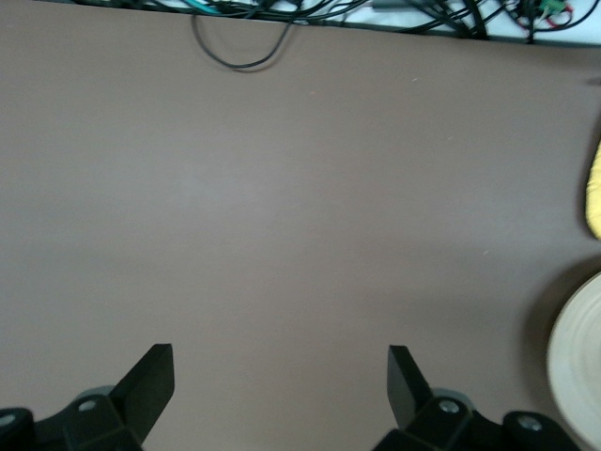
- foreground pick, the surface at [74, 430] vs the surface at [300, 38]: surface at [74, 430]
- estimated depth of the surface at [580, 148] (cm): 52.9
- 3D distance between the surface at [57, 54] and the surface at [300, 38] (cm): 40.0
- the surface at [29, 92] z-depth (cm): 59.6
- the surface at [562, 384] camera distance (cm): 51.5
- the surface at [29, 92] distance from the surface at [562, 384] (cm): 93.9
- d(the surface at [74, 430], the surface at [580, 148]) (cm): 66.0
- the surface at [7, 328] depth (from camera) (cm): 60.9
